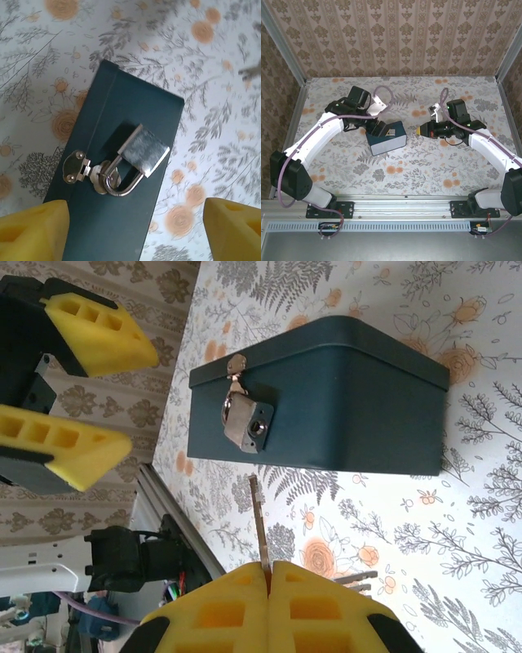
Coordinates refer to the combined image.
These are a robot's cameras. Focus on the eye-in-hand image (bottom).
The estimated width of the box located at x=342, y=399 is 3in.
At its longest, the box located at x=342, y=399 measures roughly 8in.
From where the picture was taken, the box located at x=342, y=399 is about 6in away.
